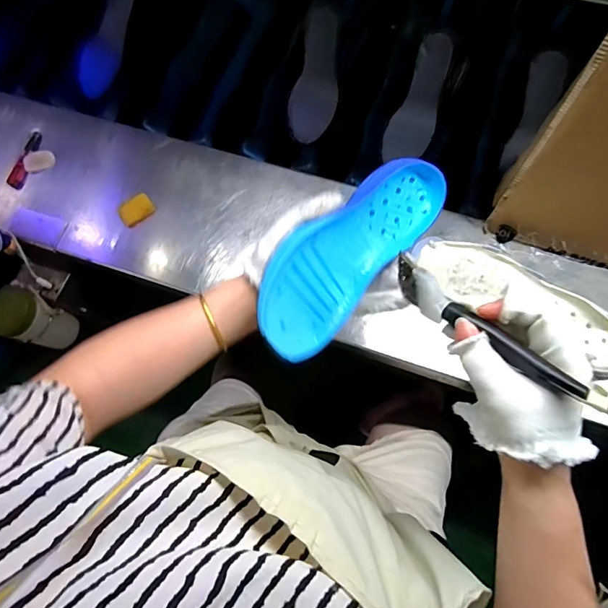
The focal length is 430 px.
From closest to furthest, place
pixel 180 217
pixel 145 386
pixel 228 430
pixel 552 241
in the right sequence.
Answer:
pixel 228 430 < pixel 145 386 < pixel 552 241 < pixel 180 217

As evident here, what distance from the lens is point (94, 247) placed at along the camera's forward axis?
65.1 centimetres

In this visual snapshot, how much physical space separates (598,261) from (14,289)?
2.879 feet

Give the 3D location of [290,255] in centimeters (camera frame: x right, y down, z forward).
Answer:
(-1.2, -4.4, 38.4)

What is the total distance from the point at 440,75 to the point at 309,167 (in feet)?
0.851

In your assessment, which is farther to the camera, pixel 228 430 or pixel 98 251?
pixel 98 251

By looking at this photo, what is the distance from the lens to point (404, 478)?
63.7cm

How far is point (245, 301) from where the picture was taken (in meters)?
0.406

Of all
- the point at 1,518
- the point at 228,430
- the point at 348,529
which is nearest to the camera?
the point at 1,518

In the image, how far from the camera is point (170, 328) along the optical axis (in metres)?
0.390

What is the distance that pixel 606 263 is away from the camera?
59.6 cm

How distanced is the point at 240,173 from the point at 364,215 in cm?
32.4

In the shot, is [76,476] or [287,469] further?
[287,469]

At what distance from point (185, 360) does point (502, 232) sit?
468 mm

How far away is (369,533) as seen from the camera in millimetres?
281

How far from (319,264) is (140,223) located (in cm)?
37.0

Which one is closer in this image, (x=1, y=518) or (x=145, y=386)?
(x=1, y=518)

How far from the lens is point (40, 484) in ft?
0.693

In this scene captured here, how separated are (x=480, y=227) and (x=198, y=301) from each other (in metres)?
0.441

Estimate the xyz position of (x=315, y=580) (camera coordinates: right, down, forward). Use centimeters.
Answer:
(0.6, 13.8, 22.2)

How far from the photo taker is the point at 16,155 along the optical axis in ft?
2.326

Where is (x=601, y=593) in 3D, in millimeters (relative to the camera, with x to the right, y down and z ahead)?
(202, 197, 305)

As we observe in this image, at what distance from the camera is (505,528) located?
32.1cm
